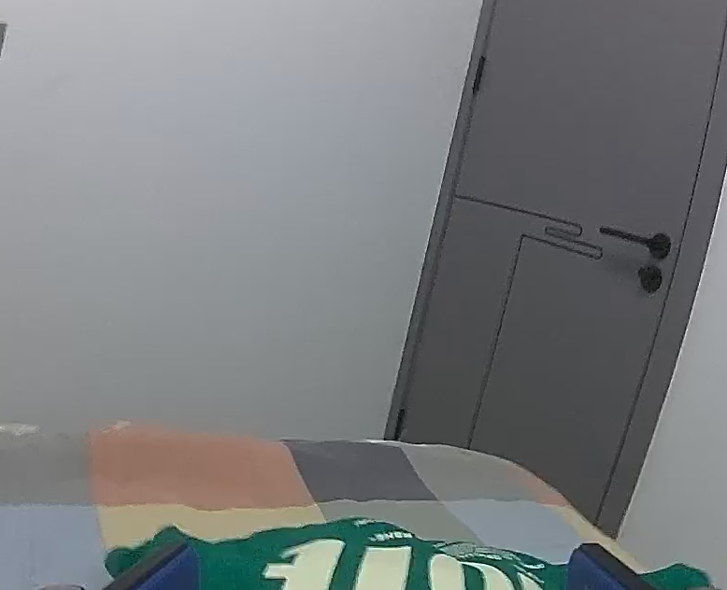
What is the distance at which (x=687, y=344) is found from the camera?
1169mm

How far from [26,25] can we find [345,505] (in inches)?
51.17

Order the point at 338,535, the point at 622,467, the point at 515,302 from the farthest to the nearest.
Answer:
the point at 515,302 > the point at 622,467 > the point at 338,535

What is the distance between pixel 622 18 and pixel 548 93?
27.5 centimetres

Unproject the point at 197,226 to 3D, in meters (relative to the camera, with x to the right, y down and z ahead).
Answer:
(-0.403, -0.175, 1.662)

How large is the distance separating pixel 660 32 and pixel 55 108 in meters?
1.319

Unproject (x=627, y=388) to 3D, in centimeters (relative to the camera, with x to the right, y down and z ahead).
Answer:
(52.7, 17.6, 130.5)

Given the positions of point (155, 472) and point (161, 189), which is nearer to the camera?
point (155, 472)

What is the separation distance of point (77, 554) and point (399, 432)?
145.5cm

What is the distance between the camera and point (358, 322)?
1916 millimetres

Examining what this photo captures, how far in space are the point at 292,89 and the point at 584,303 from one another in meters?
0.868

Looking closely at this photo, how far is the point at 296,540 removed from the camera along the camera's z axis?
55.9cm

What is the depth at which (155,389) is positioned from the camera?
1.716 m

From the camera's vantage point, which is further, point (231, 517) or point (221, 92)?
point (221, 92)

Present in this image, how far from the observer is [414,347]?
1959 millimetres

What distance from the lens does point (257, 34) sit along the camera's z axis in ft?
5.249

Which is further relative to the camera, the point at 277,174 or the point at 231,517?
the point at 277,174

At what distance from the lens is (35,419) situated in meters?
1.593

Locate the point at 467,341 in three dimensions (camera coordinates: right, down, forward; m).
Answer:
(0.268, 0.117, 1.771)

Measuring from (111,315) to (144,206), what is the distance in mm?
275

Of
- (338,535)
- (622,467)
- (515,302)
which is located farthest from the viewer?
(515,302)

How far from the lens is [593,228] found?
4.698 feet

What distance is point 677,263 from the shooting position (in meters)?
1.228
